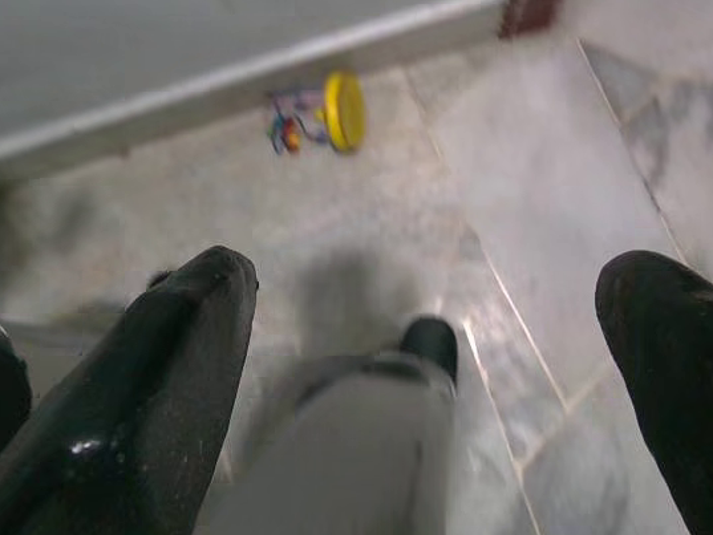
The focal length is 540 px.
Operator: Check whether the distance from the camera to the spot at x=478, y=137 is below 160 cm.
Robot: Yes
Operator: Check whether the distance from the camera to the spot at x=526, y=45 is below 30 cm.
Robot: No
Operator: Check whether the distance from the camera to the spot at x=234, y=165 is below 34 cm.
Robot: No
Operator: Check whether the distance from the camera to the spot at x=134, y=320 is below 6 cm.
Robot: No
Operator: Check whether the distance from the camera to the spot at x=175, y=526 is below 10 cm.
Robot: Yes
Operator: Check whether the distance from the camera to the spot at x=533, y=155 is below 90 cm.
Robot: Yes
Operator: Estimate the distance from the camera to the spot at x=550, y=515. In centimeters, please.
Robot: 60.0 cm
